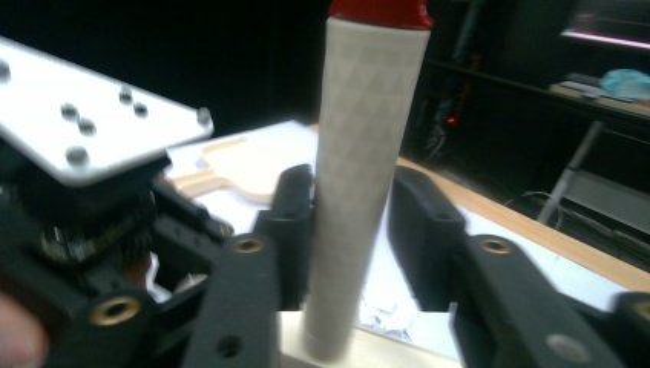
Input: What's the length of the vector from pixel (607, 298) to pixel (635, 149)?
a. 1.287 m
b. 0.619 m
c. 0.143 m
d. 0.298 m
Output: a
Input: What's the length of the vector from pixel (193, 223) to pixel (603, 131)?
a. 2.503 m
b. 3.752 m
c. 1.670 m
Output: c
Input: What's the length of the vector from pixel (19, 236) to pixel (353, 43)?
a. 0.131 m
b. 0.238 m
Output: a
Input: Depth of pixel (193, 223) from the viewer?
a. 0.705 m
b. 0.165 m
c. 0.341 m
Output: b
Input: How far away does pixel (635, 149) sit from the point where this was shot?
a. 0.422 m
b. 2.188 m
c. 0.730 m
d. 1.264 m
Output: d
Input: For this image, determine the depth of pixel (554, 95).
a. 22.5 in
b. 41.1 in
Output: b
